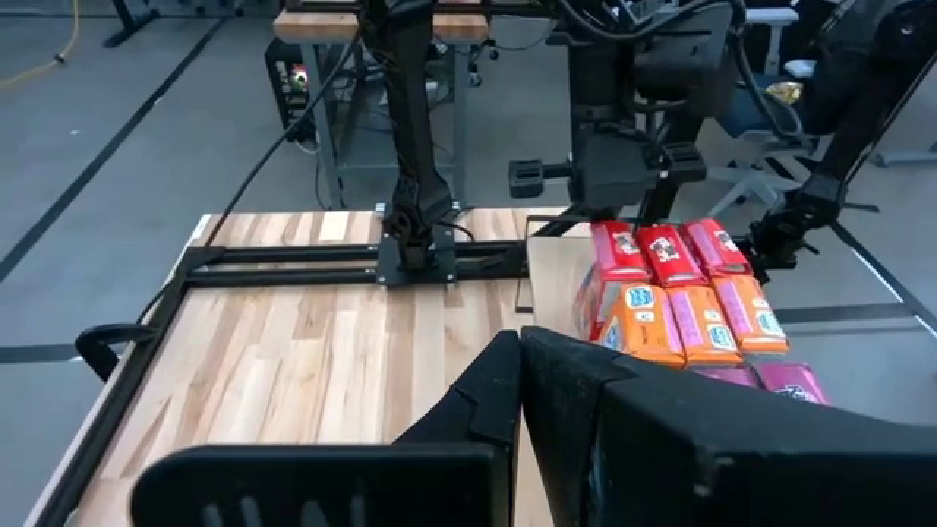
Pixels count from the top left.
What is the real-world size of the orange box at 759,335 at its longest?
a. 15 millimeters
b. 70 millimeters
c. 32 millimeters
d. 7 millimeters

b.

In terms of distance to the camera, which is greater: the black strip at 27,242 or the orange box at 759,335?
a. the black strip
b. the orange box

a.

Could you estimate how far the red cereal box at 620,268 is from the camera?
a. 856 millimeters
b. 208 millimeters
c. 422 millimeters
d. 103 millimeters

c.

